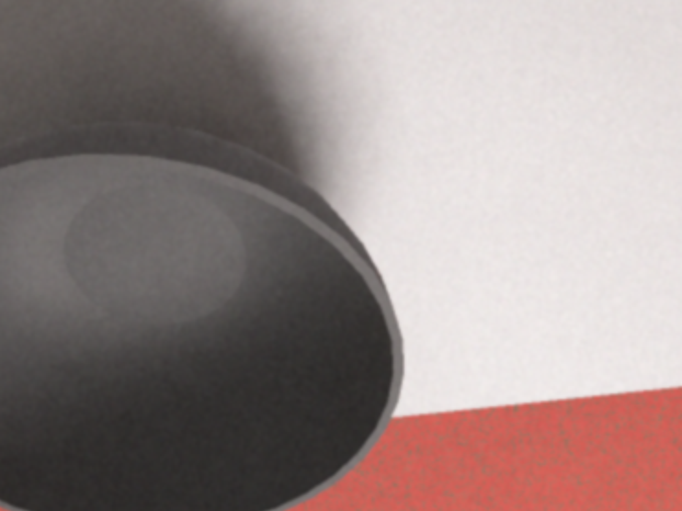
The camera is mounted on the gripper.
The depth of the spot at (335, 98) is 0.246 m.
The camera sees the bowl at (127, 333) at a depth of 0.291 m.
From the lens, the spot at (392, 239) is about 0.280 m away.
Going straight from the spot at (114, 322) to the bowl at (127, 333) covers 0.006 m.
